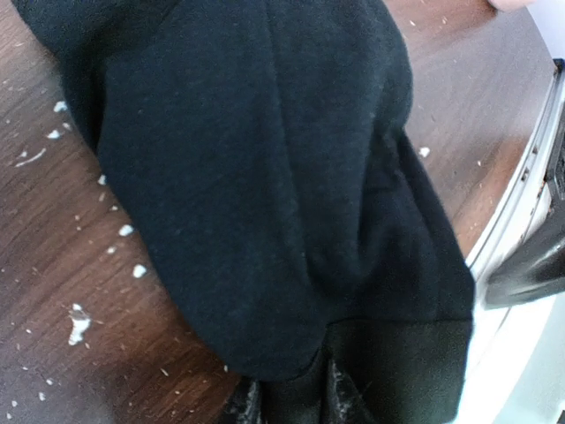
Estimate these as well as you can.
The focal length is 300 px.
- State the distance between the gripper fingertips and the black cloth at (242,123). [inches] Round it. Don't use digits.
- three inches
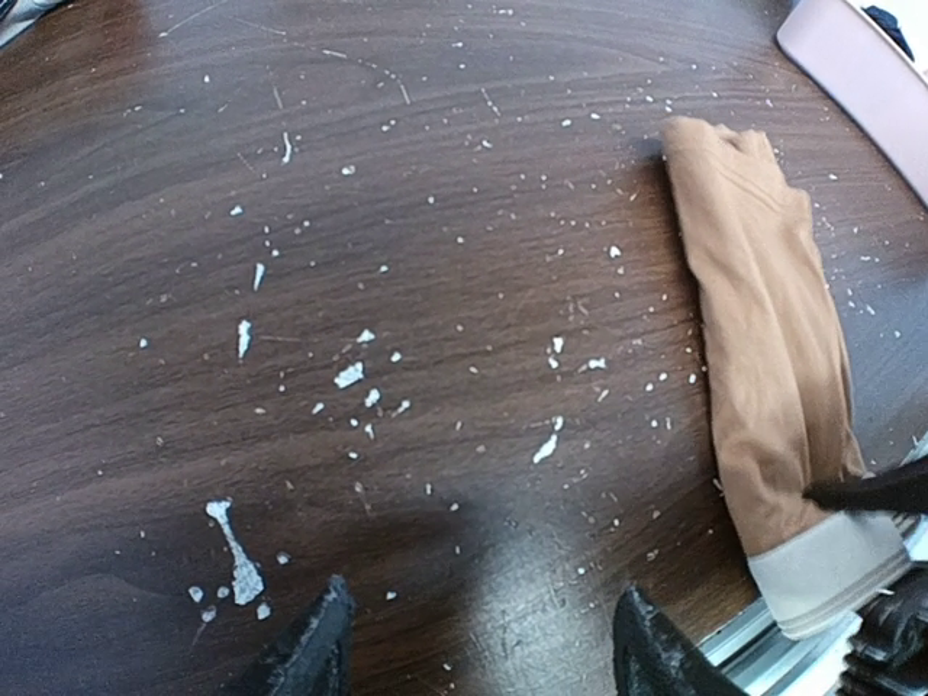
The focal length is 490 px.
- State the distance between the gripper fingertips and the brown cloth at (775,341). [inches] Round it. Don't use digits.
- six inches
